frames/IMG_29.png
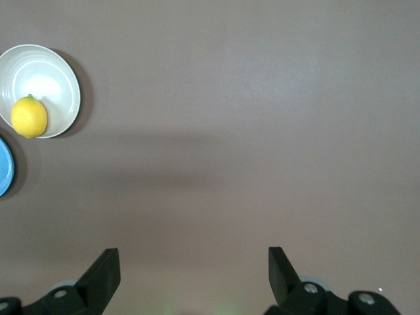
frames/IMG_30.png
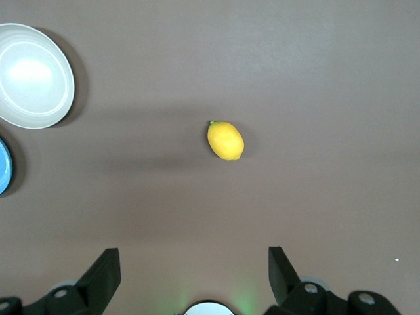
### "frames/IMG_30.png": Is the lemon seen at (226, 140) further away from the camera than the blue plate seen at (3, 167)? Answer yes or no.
no

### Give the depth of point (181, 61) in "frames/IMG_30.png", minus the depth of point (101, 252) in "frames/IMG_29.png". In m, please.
-0.144 m

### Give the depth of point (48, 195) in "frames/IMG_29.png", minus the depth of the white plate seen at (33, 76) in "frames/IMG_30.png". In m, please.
0.109 m

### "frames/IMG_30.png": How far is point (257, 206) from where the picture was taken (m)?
0.593 m

